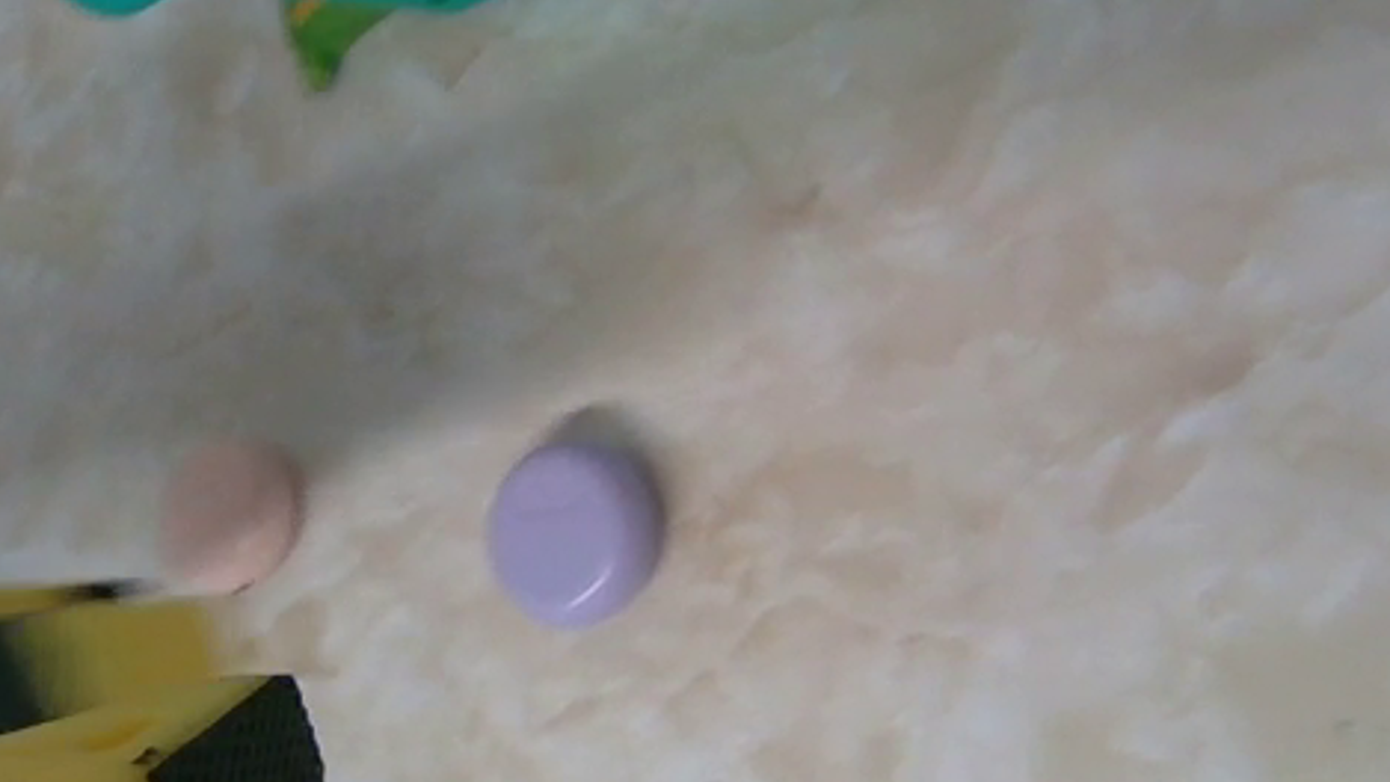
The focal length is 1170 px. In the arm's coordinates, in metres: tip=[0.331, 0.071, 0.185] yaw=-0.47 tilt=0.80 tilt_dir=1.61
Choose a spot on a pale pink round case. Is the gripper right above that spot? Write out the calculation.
Pale pink round case: at (229, 513)
Going straight down, the gripper lands at: (1244, 623)
Gap right in the image ≈ -0.298 m
Gap up in the image ≈ 0.029 m
Image right, in the arm's axes = (cos(yaw), sin(yaw)) = (cos(-0.47), sin(-0.47)) = (0.892, -0.453)
Image up, in the arm's axes = (-sin(yaw), cos(yaw)) = (0.453, 0.892)
Move = gap right × image right + gap up × image up = -0.298 × (0.892, -0.453) + 0.029 × (0.453, 0.892) = (-0.253, 0.161) m
Target = tip + move = (0.331, 0.071) + (-0.253, 0.161) = (0.078, 0.232) m
Distance to move = √((-0.253)² + 0.161²) = 0.300 m
Lined up (within 0.02 m)? 0.300 ≥ 0.02, so no
